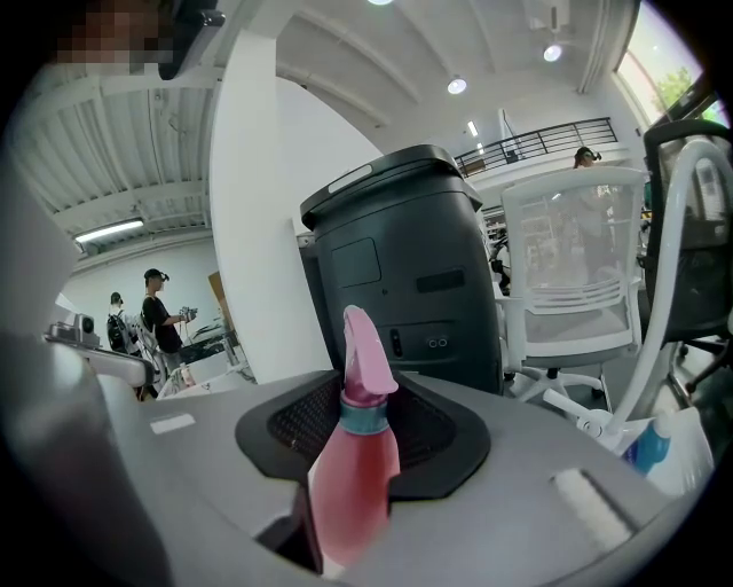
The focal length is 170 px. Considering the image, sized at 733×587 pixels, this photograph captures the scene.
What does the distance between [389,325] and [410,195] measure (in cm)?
34.6

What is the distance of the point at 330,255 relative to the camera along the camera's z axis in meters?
0.535

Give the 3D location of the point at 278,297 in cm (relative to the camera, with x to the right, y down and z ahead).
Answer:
(-26.0, 2.8, 47.2)

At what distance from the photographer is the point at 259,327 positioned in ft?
1.391

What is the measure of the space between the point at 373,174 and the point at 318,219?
255 mm

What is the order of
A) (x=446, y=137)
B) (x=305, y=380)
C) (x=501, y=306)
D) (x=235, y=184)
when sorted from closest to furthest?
(x=305, y=380)
(x=235, y=184)
(x=501, y=306)
(x=446, y=137)

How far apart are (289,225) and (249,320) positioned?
0.313 metres

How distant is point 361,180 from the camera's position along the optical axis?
1.218ft

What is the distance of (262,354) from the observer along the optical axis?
1.382ft

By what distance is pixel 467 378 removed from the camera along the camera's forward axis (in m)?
0.412

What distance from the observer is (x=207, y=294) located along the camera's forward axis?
8.222ft

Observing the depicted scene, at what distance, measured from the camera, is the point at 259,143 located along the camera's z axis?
1.391 feet

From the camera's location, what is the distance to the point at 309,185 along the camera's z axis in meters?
1.464

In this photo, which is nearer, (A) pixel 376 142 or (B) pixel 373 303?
(B) pixel 373 303

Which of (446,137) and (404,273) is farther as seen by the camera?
(446,137)

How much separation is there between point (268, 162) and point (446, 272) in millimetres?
646

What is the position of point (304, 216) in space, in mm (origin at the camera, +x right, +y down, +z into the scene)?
(-194, -219, 488)
